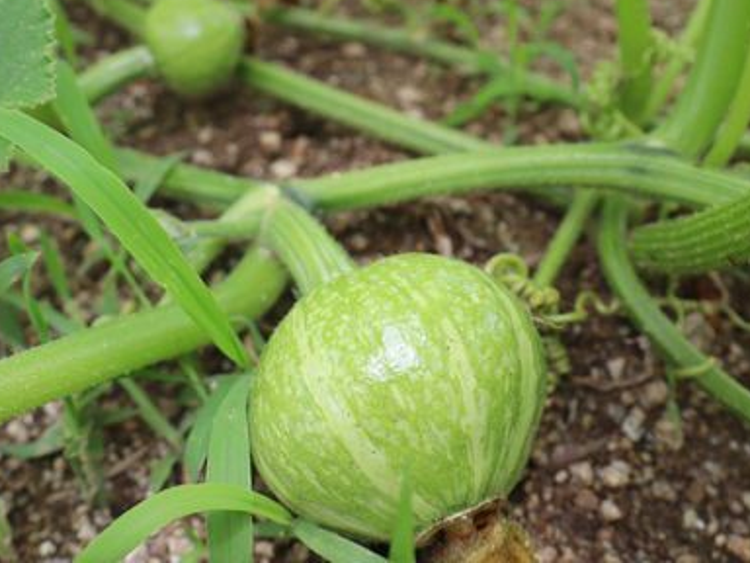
Width of the thick green stem seen at x=528, y=173 please. Answer in millimeters. No need to be exact.
11 mm.
Depth-wise, which is further back, the thick green stem seen at x=528, y=173 or the green pumpkin seen at x=399, y=395?
The thick green stem.
Give me the range from the camera to the green foliage seen at x=116, y=216. Answer in millimeters. No need to be exact.
424 mm.
What width must the gripper clear to close on the green pumpkin seen at x=399, y=395 in millimeters? No need to be exact.
79 mm.
